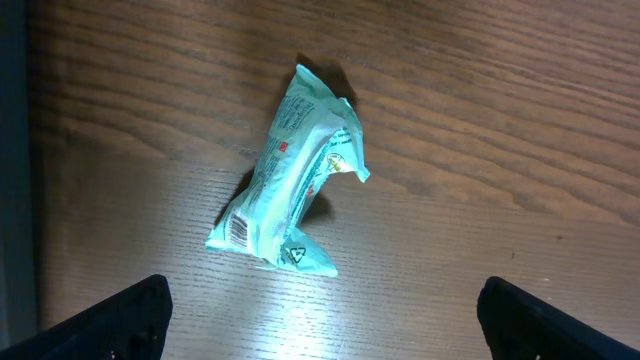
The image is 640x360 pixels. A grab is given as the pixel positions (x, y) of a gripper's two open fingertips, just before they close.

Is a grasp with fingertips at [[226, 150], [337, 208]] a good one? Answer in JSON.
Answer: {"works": true}

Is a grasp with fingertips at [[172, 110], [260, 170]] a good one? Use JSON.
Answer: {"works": false, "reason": "finger_hits_object"}

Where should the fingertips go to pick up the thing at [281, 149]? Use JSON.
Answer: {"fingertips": [[238, 156], [327, 202]]}

